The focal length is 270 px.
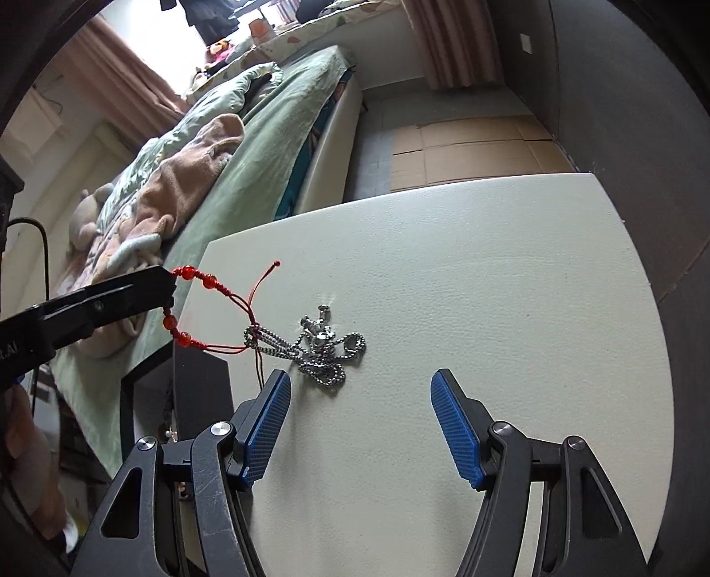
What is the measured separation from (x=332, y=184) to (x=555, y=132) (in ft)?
2.934

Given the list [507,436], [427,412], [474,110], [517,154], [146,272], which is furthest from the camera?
[474,110]

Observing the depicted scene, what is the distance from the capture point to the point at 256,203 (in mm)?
418

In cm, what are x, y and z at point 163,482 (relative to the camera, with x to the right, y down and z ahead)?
(-5.7, 5.2, 5.2)

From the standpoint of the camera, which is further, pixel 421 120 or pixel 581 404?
pixel 421 120

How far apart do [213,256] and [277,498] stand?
26.9 cm

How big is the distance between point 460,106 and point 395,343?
1.377 meters

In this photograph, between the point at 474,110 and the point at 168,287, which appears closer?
the point at 168,287

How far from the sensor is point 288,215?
53.8 cm

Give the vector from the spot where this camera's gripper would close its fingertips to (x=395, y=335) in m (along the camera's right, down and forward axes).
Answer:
(0.022, -0.018, 0.040)

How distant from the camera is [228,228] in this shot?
359 millimetres

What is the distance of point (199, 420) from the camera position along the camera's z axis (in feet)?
0.493

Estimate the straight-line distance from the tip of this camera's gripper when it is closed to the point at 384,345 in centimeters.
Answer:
4.4

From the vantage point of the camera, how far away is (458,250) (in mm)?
178

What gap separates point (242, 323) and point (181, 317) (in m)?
0.111

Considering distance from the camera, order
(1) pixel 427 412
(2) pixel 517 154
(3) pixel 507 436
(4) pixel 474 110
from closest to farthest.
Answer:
(3) pixel 507 436
(1) pixel 427 412
(2) pixel 517 154
(4) pixel 474 110

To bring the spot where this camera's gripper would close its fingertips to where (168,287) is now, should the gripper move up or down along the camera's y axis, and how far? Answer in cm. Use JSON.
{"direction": "up", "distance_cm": 4.4}

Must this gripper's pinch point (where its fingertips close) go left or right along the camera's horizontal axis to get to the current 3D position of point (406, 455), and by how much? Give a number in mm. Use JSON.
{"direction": "right", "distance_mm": 25}

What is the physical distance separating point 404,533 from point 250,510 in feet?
0.363

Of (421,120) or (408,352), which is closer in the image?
(408,352)

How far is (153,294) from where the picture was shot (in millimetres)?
96

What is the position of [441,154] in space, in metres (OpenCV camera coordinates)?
(0.311, -0.565, 0.882)

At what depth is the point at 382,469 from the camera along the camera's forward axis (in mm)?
135

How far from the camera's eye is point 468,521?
10.2 centimetres

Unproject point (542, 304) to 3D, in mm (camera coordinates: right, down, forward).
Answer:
(111, 0, 138)

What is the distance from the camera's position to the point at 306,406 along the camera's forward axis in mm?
170

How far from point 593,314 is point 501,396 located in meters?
0.078
